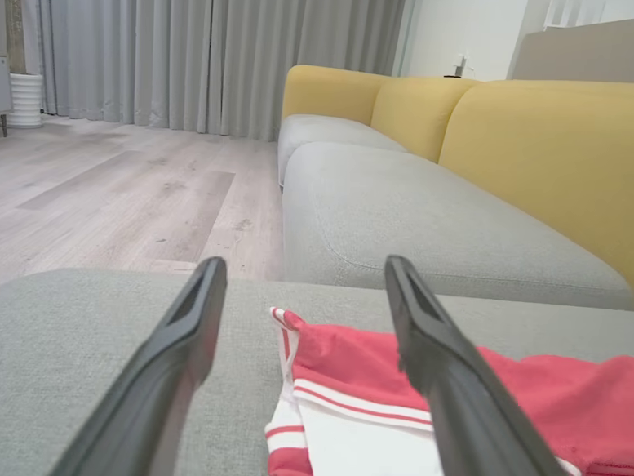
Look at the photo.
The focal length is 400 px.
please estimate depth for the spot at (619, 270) 75.0cm
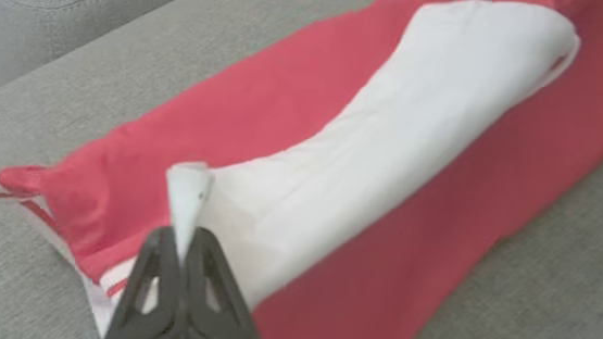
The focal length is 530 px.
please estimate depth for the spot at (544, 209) 20.5cm
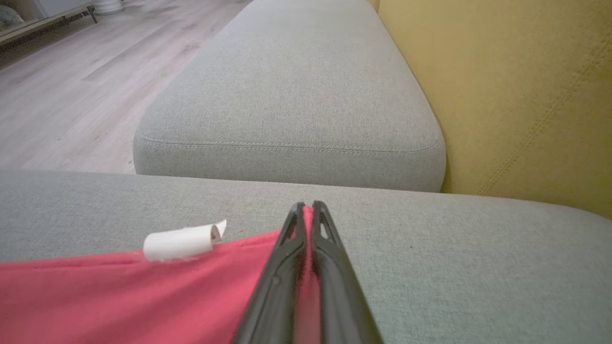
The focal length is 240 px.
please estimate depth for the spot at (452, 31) 42.7cm
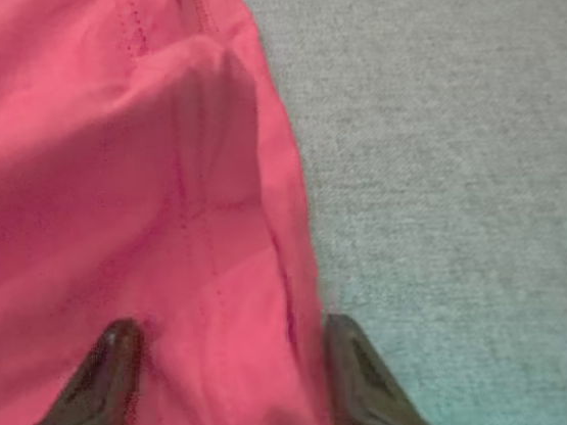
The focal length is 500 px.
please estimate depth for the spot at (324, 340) 9.7cm
